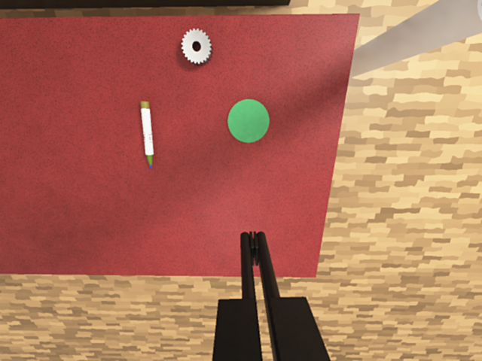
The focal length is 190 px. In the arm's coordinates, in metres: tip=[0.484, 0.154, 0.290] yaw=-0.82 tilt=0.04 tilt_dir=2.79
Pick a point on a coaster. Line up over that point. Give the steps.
Coaster: at (248, 120)
Going straight down, the gripper lands at: (247, 157)
Offset right in the picture ≈ 0.004 m
Offset up in the picture ≈ 0.079 m
Picture right, in the arm's axes = (cos(yaw), sin(yaw)) = (cos(-0.82), sin(-0.82)) = (0.682, -0.731)
Picture up, in the arm's axes = (-sin(yaw), cos(yaw)) = (0.731, 0.682)
Move = offset right · picture right + offset up · picture up = 0.004 · (0.682, -0.731) + 0.079 · (0.731, 0.682) = (0.060, 0.051) m
Target = tip + move = (0.484, 0.154) + (0.060, 0.051) = (0.544, 0.205) m
Length of the move = √(0.060² + 0.051²) = 0.079 m
Lined up to begin with (within 0.02 m)? 0.079 ≥ 0.02, so no
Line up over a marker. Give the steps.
Marker: at (147, 131)
Going straight down, the gripper lands at: (247, 157)
Offset right in the picture ≈ -0.206 m
Offset up in the picture ≈ 0.061 m
Picture right, in the arm's axes = (cos(yaw), sin(yaw)) = (cos(-0.82), sin(-0.82)) = (0.682, -0.731)
Picture up, in the arm's axes = (-sin(yaw), cos(yaw)) = (0.731, 0.682)
Move = offset right · picture right + offset up · picture up = -0.206 · (0.682, -0.731) + 0.061 · (0.731, 0.682) = (-0.096, 0.192) m
Target = tip + move = (0.484, 0.154) + (-0.096, 0.192) = (0.388, 0.346) m
Length of the move = √((-0.096)² + 0.192²) = 0.215 m
Lined up to begin with (within 0.02 m)? 0.215 ≥ 0.02, so no
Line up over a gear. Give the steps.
Gear: at (193, 43)
Going straight down, the gripper lands at: (247, 157)
Offset right in the picture ≈ -0.096 m
Offset up in the picture ≈ 0.211 m
Picture right, in the arm's axes = (cos(yaw), sin(yaw)) = (cos(-0.82), sin(-0.82)) = (0.682, -0.731)
Picture up, in the arm's axes = (-sin(yaw), cos(yaw)) = (0.731, 0.682)
Move = offset right · picture right + offset up · picture up = -0.096 · (0.682, -0.731) + 0.211 · (0.731, 0.682) = (0.089, 0.214) m
Target = tip + move = (0.484, 0.154) + (0.089, 0.214) = (0.573, 0.368) m
Length of the move = √(0.089² + 0.214²) = 0.232 m
Lined up to begin with (within 0.02 m)? 0.232 ≥ 0.02, so no
